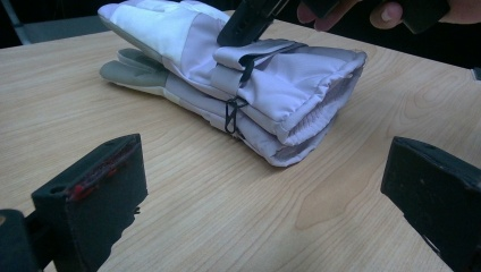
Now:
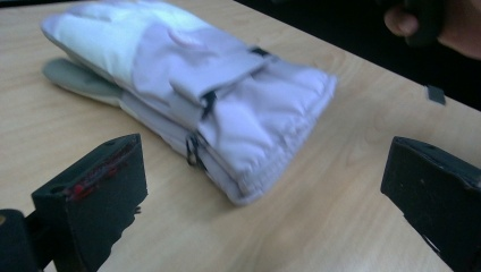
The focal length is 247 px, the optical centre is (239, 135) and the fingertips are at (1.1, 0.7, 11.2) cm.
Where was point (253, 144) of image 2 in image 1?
[289, 95]
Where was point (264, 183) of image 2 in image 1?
[302, 141]
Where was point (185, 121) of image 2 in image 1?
[225, 89]
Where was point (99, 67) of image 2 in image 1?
[150, 47]
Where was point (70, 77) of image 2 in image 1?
[122, 73]
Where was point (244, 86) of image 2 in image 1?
[279, 59]
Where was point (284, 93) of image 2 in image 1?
[316, 61]
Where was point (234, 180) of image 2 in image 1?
[272, 134]
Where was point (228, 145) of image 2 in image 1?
[266, 98]
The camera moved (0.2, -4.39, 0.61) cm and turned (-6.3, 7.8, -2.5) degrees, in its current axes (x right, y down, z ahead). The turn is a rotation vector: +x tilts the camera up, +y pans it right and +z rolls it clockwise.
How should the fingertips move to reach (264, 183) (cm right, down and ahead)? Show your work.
In image 1: (302, 141)
Lens distortion: small
Corrected for the turn = (302, 141) rotated by (6.3, -7.8, 2.5) degrees = (268, 116)
Shift in y = 116 - 183 = -67 px
Pixels from centre = 116 - 135 = -19 px
Depth = (focal length · move down - pixels from centre · move ahead) / shift = (247 · (-4.39) - (-19) · 0.61) / (-67) = (-1084.33 - (-11.59)) / (-67) = -1072.74 / (-67) = 16.0 cm
Right of the camera = (x - centre x) · depth / focal length = (264 - 239) · 16.0 / 247 = 1.6 cm
Down from the camera = (y - centre y) · depth / focal length = (183 - 135) · 16.0 / 247 = 3.1 cm
From the fingertips = (right, down, depth) - fingertips = (1.6, 3.1, 16.0) - (1.1, 0.7, 11.2) = (0.5, 2.4, 4.8) cm
Between the fingers? no
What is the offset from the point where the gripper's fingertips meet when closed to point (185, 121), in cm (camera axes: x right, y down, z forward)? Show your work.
In image 1: (225, 89)
Lens distortion: small
Corrected for the turn = (225, 89) rotated by (6.3, -7.8, 2.5) degrees = (193, 58)
Shift in y = 58 - 121 = -63 px
Pixels from centre = 58 - 135 = -77 px
Depth = (focal length · move down - pixels from centre · move ahead) / shift = (247 · (-4.39) - (-77) · 0.61) / (-63) = (-1084.33 - (-46.97)) / (-63) = -1037.36 / (-63) = 16.5 cm
Right of the camera = (x - centre x) · depth / focal length = (185 - 239) · 16.5 / 247 = -3.6 cm
Down from the camera = (y - centre y) · depth / focal length = (121 - 135) · 16.5 / 247 = -0.9 cm
From the fingertips = (right, down, depth) - fingertips = (-3.6, -0.9, 16.5) - (1.1, 0.7, 11.2) = (-4.7, -1.6, 5.3) cm
Between the fingers? no
